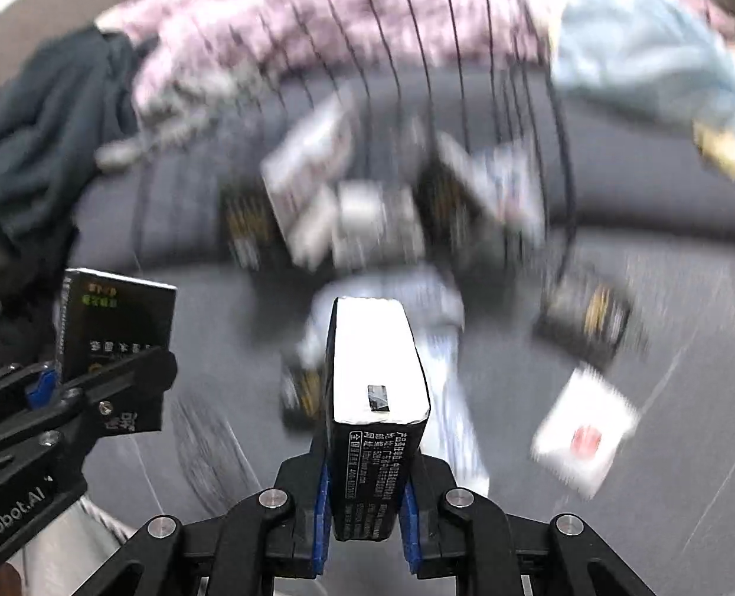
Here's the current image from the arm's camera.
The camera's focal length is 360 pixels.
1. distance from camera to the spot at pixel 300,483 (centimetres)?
About 8.2 centimetres.
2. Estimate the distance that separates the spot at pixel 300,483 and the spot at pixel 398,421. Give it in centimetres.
Just about 3.4 centimetres.
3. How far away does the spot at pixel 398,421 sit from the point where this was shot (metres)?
Somewhere near 0.072 metres.
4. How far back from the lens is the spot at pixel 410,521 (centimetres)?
About 7.2 centimetres.
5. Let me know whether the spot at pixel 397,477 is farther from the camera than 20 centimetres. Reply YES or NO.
NO.
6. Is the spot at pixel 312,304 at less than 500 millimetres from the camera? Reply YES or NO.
YES.
